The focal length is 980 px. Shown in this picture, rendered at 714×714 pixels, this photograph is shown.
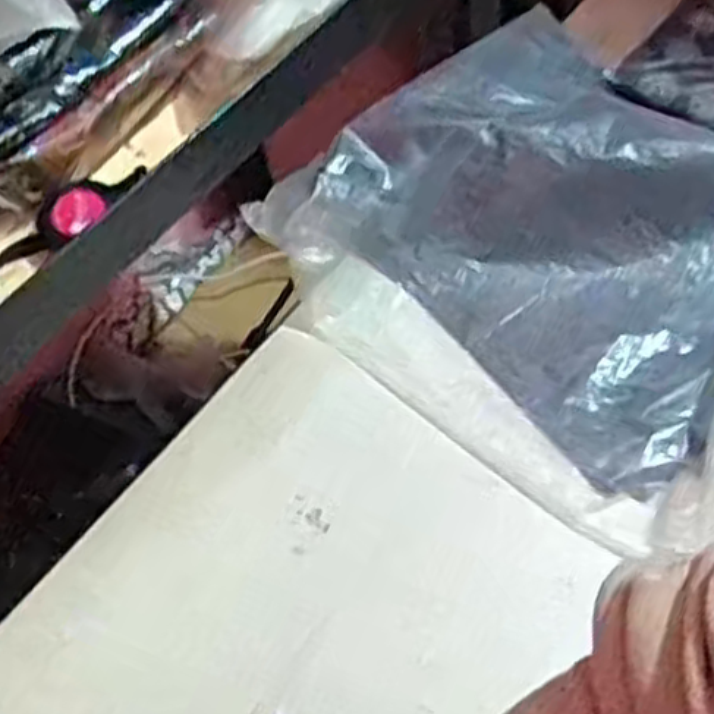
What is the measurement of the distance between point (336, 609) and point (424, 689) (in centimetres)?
8.7

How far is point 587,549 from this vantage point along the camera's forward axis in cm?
68.1

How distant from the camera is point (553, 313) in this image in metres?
0.80

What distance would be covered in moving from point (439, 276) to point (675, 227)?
7.63 inches

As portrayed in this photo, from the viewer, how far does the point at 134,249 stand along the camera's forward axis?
1278 mm

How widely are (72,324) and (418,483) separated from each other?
68.3 centimetres

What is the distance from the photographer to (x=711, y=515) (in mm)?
676

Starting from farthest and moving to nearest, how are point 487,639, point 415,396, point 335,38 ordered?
1. point 335,38
2. point 415,396
3. point 487,639

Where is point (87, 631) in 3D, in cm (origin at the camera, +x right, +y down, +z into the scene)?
(-19.4, 19.8, 70.2)

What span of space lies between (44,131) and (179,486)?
0.863 ft

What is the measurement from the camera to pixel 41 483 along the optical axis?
120.6 centimetres

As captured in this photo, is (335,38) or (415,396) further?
(335,38)

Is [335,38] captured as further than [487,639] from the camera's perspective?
Yes

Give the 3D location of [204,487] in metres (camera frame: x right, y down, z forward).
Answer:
(-0.114, 0.099, 0.741)

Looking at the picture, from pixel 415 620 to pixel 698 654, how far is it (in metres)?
0.37

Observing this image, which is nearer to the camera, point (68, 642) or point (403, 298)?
point (68, 642)

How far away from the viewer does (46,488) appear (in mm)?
1203

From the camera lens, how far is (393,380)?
0.78 m

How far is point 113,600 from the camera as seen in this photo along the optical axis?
2.336 feet

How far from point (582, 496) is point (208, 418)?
0.954ft

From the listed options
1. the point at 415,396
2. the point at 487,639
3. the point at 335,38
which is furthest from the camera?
the point at 335,38

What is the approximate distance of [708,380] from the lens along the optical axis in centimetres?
73.5

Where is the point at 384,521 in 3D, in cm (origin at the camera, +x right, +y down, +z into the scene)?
(2.1, 12.1, 71.7)
